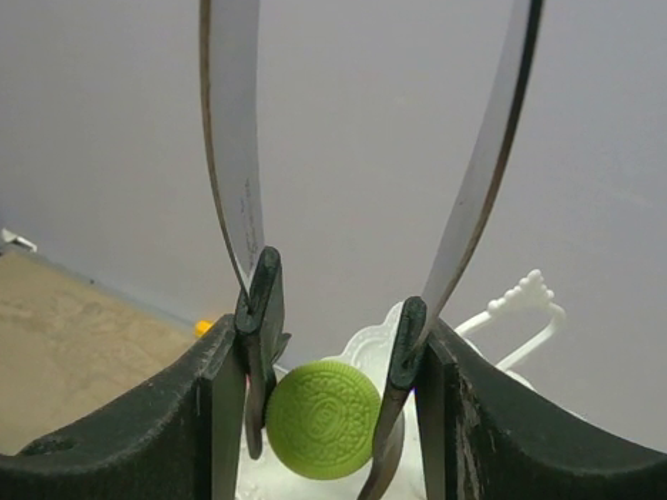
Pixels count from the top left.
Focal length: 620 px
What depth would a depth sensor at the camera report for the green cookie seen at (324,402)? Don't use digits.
one hundred thirty millimetres

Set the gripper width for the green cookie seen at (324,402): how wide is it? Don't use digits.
twenty-three millimetres

